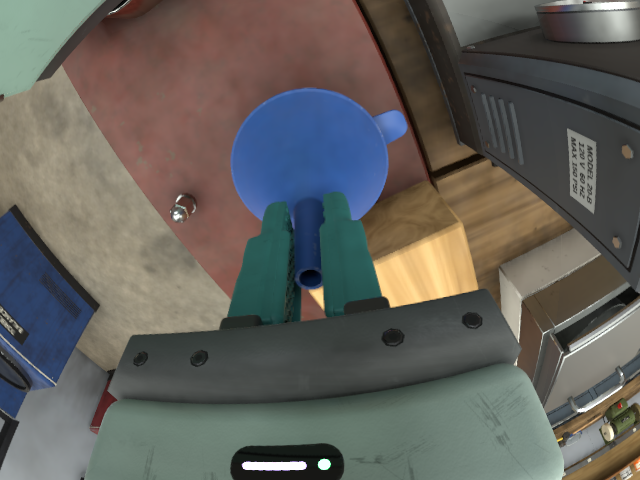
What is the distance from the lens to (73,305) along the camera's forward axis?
1.474m

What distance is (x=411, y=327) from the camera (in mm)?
61

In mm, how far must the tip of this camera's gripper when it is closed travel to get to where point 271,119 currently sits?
76

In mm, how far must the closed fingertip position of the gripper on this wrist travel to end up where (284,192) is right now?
25

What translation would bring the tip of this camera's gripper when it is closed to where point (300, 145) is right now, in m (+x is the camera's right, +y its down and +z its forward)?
(-0.006, -0.044, 0.015)

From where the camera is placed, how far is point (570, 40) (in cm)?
11.7

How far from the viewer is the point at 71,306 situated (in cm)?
145.6

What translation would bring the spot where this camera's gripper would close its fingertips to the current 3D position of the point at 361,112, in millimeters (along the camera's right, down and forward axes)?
(33, -76, 38)

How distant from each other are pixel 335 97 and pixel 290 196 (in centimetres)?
7.8

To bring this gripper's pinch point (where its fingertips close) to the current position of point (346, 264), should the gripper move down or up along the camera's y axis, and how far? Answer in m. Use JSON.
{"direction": "down", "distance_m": 0.017}

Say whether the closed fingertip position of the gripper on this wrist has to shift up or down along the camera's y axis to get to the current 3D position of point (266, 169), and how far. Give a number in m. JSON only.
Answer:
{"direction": "up", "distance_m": 0.032}

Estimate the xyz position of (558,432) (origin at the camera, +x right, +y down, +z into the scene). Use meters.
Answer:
(1.599, 1.291, 1.326)

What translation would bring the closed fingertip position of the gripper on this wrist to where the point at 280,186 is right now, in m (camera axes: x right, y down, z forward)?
(-0.017, -0.020, 0.014)

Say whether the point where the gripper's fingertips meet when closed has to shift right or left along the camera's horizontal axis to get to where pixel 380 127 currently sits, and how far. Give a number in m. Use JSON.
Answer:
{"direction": "right", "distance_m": 0.048}

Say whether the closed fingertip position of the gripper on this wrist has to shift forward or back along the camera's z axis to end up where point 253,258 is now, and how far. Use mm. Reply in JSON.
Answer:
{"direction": "back", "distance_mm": 44}

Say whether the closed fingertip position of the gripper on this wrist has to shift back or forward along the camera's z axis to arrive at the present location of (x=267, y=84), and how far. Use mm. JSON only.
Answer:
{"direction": "forward", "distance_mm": 90}

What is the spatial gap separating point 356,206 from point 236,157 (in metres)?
0.089

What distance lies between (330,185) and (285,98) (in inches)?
2.79

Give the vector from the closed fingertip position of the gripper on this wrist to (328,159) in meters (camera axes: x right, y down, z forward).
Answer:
(0.010, -0.036, 0.014)

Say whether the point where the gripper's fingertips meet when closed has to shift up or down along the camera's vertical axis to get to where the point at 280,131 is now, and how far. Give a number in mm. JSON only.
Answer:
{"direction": "up", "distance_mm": 56}
